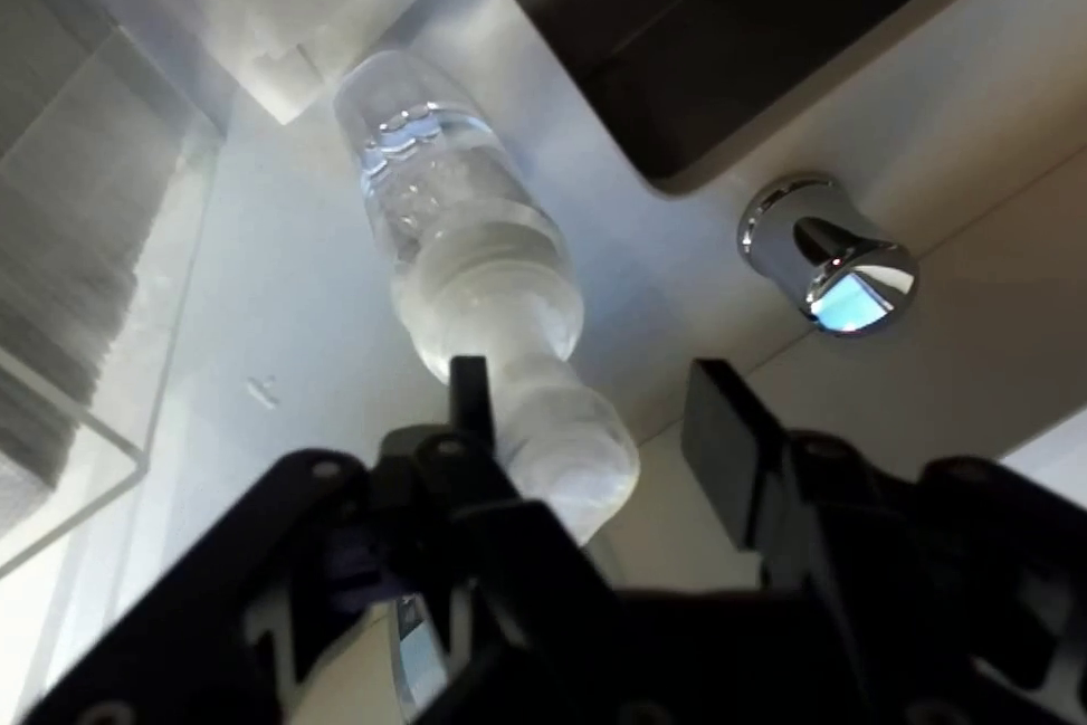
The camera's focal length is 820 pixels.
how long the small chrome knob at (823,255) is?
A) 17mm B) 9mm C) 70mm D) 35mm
C)
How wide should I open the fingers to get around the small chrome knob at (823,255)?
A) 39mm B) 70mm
A)
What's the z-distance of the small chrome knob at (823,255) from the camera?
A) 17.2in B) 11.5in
B)
